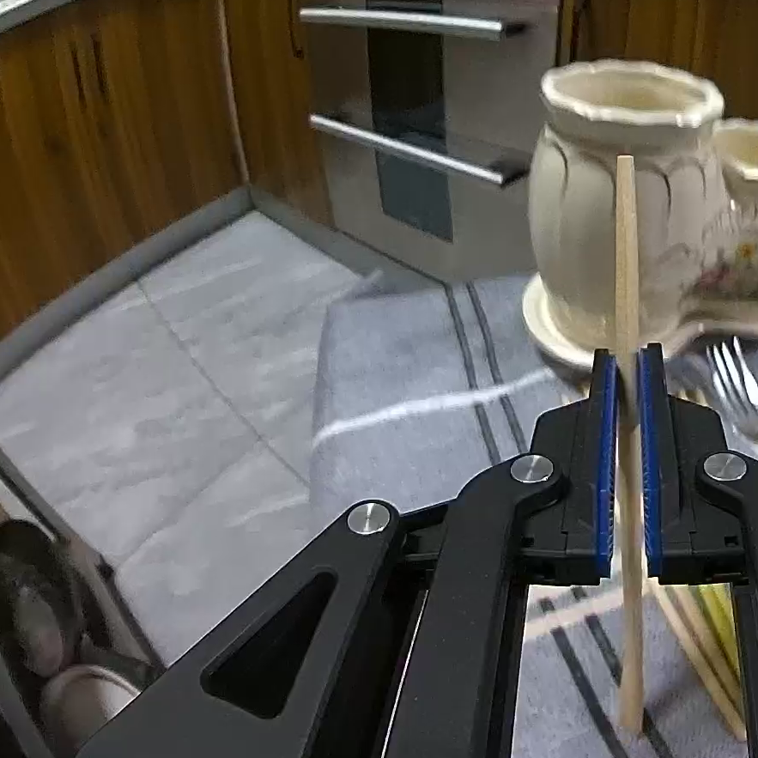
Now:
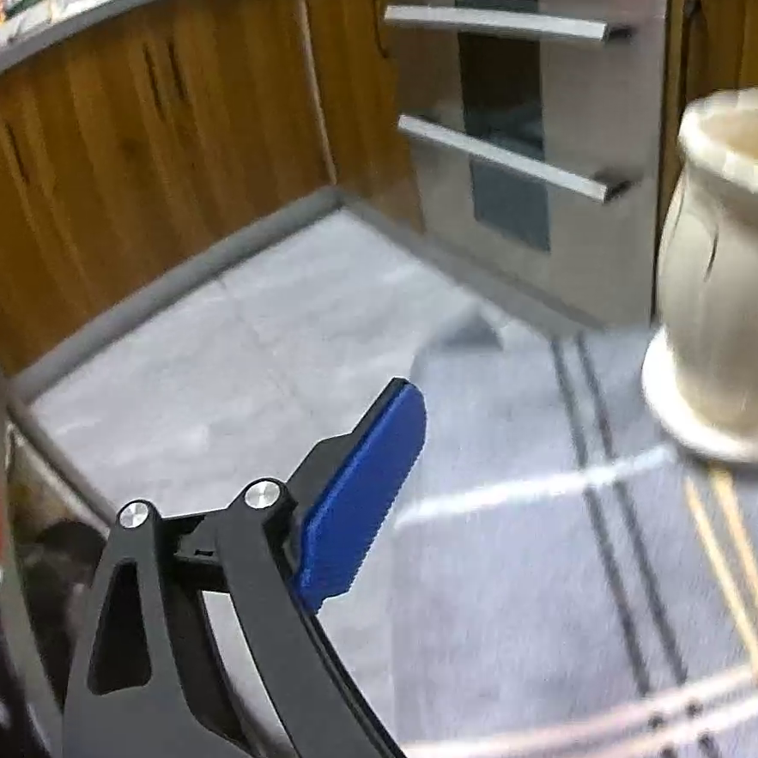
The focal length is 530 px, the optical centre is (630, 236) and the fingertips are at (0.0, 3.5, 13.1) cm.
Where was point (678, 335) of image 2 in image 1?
[546, 263]
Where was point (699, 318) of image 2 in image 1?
[557, 241]
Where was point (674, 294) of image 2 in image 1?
[537, 224]
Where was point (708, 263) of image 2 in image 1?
[561, 195]
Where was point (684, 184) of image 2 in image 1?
[544, 129]
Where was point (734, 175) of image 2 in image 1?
[577, 112]
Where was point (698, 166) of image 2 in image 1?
[550, 112]
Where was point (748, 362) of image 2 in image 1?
[602, 280]
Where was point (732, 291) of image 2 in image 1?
[581, 213]
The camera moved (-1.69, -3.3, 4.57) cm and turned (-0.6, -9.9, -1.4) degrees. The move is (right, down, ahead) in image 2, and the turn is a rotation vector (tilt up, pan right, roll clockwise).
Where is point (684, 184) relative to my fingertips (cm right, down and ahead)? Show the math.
Same point in image 1: (544, 129)
Lens distortion: small
With the camera's turn undone = (544, 129) rotated by (0.6, 9.9, 1.4) degrees = (639, 124)
Shift in y = 124 - 184 = -60 px
Pixels from centre = 124 - 236 = -112 px
Depth = (focal length · move down - pixels from centre · move ahead) / shift = (530 · (-3.3) - (-112) · 4.57) / (-60) = (-1749 - (-511.84)) / (-60) = -1237.16 / (-60) = 20.6 cm
Right of the camera = (x - centre x) · depth / focal length = (684 - 630) · 20.6 / 530 = 2.1 cm
Down from the camera = (y - centre y) · depth / focal length = (184 - 236) · 20.6 / 530 = -2.0 cm
Offset = (right, down, depth) - fingertips = (2.1, -2.0, 20.6) - (0.0, 3.5, 13.1) = (2.1, -5.5, 7.5) cm
Between the fingers? no
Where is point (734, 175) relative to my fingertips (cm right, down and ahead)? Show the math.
Same point in image 1: (577, 112)
Lens distortion: small
With the camera's turn undone = (577, 112) rotated by (0.6, 9.9, 1.4) degrees = (672, 106)
Shift in y = 106 - 175 = -69 px
Pixels from centre = 106 - 236 = -130 px
Depth = (focal length · move down - pixels from centre · move ahead) / shift = (530 · (-3.3) - (-130) · 4.57) / (-69) = (-1749 - (-594.1)) / (-69) = -1154.9 / (-69) = 16.7 cm
Right of the camera = (x - centre x) · depth / focal length = (734 - 630) · 16.7 / 530 = 3.3 cm
Down from the camera = (y - centre y) · depth / focal length = (175 - 236) · 16.7 / 530 = -1.9 cm
Offset = (right, down, depth) - fingertips = (3.3, -1.9, 16.7) - (0.0, 3.5, 13.1) = (3.3, -5.4, 3.6) cm
Between the fingers? no
